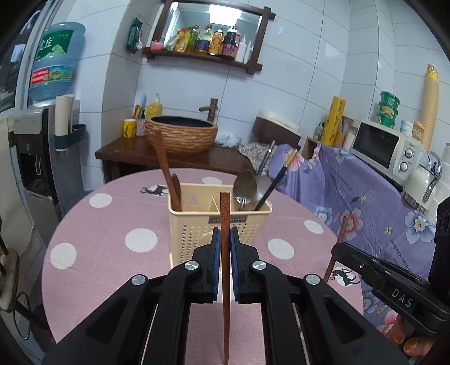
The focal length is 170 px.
Q1. If you measured the spoon at <244, 186> with a tape, what would you get along its longest side (meters)?
A1. Somewhere around 0.056 m.

Q2. Depth to the basket at <193, 225>, please. Measure in meters.
A2. Estimated at 0.208 m.

